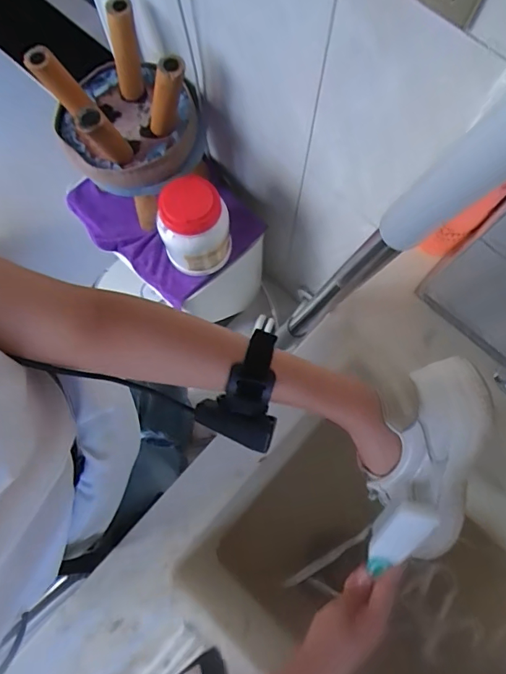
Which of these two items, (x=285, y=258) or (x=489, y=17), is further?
(x=285, y=258)

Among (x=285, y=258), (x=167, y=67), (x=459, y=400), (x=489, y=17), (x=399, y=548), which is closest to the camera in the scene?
(x=459, y=400)

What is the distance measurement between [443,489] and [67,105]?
0.89 meters

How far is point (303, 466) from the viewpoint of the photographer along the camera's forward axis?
2.384 ft

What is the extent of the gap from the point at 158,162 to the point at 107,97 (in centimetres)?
17.6

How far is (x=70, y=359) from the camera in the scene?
355 mm

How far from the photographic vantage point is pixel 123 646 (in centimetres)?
48.7

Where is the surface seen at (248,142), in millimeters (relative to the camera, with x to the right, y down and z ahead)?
(-10, -415, 1002)

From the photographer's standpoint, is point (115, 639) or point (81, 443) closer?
point (81, 443)

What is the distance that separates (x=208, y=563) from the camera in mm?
605

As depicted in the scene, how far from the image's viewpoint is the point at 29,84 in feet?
5.86

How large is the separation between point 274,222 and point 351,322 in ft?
2.27

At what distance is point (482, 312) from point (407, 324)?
8.5 centimetres

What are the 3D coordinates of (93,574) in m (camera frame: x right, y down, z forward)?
(-0.171, 0.255, 0.504)

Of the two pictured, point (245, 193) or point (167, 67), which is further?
point (245, 193)

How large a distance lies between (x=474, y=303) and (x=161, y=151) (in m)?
0.67

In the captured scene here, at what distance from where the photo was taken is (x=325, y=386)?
0.38 m

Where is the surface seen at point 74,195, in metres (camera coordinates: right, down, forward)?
(-0.431, -0.343, 1.135)

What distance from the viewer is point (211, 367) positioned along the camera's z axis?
37.5cm

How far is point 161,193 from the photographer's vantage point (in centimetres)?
89.8

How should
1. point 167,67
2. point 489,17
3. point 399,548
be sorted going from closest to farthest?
point 399,548, point 489,17, point 167,67

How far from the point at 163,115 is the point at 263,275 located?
569 mm

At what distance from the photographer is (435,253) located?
56.6 cm
